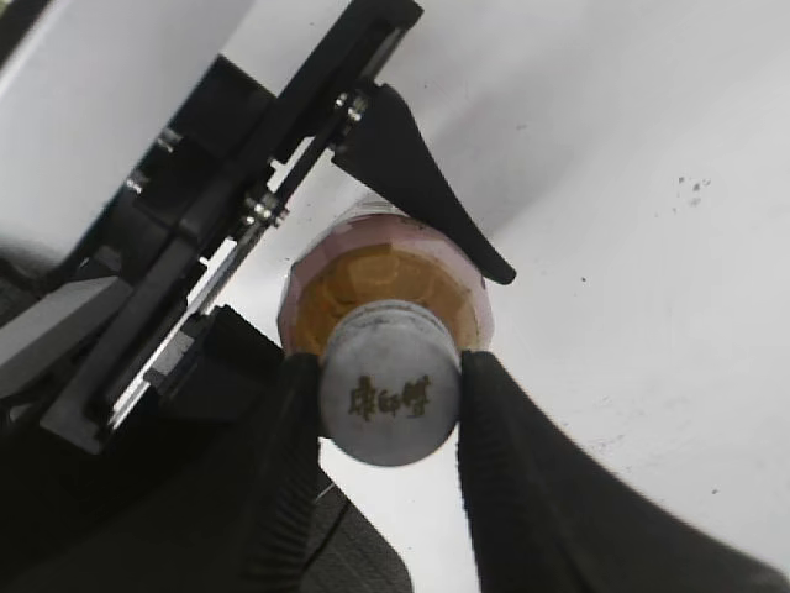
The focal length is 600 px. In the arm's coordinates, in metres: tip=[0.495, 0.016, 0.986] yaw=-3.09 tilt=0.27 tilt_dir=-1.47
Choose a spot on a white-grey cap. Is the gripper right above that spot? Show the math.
White-grey cap: at (390, 377)
Where the gripper would land: (392, 399)
Gap right in the image ≈ 0.000 m
Gap up in the image ≈ 0.005 m
Image right, in the arm's axes = (cos(yaw), sin(yaw)) = (cos(-3.09), sin(-3.09)) = (-0.999, -0.052)
Image up, in the arm's axes = (-sin(yaw), cos(yaw)) = (0.052, -0.999)
Move = gap right × image right + gap up × image up = 0.000 × (-0.999, -0.052) + 0.005 × (0.052, -0.999) = (0.000, -0.005) m
New position = tip + move = (0.495, 0.016) + (0.000, -0.005) = (0.495, 0.011) m
Distance to move = √(0.000² + (-0.005)²) = 0.005 m
Lined up (within 0.02 m)? 0.005 < 0.02, so yes
